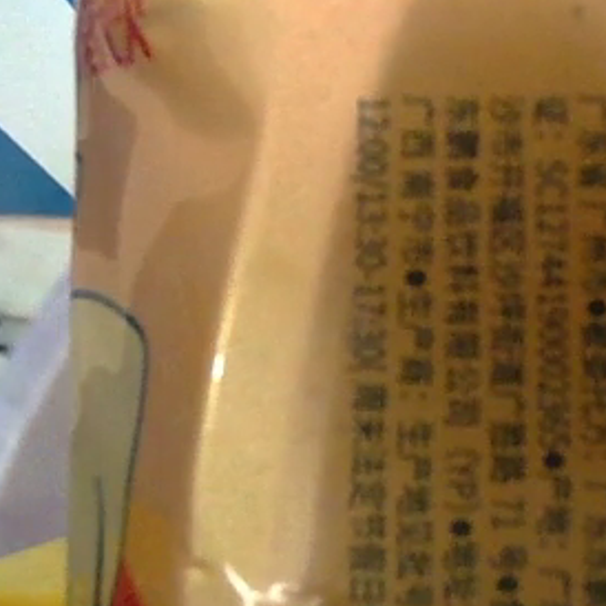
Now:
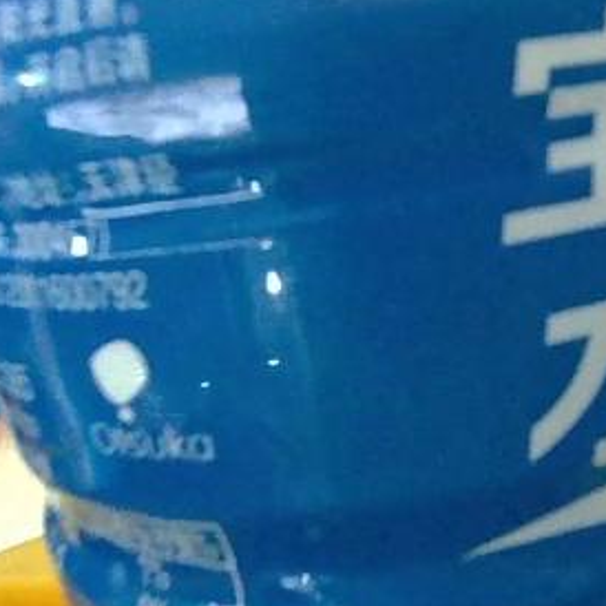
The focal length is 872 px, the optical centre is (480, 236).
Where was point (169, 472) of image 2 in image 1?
moved
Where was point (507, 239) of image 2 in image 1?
out of view
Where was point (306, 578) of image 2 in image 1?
moved
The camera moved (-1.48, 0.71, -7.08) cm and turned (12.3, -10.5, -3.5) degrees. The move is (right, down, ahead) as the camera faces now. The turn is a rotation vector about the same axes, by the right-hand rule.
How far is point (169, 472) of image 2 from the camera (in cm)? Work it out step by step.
Match in image 1: it moved, so can't triangulate
Estimated depth ≈ 5.6 cm
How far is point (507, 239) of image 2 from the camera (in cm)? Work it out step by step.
Match in image 1: out of view, so can't triangulate
Estimated depth ≈ 5.5 cm
